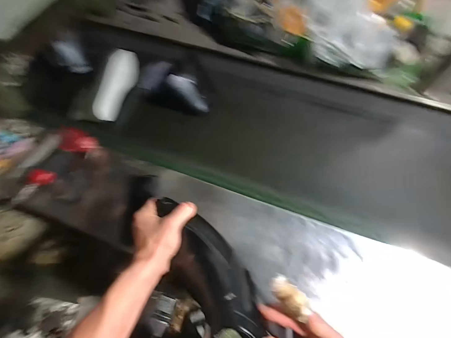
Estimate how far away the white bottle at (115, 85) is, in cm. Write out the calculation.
Opposite edges: (128, 50), (105, 121)
True size ≈ 23.3 cm
Apparent size = √((128 - 105)² + (121 - 50)²) = 75 px
Focal length ≈ 240 px
Depth = focal length × true size / apparent size = 240 × 23.3 / 75 = 74.6 cm
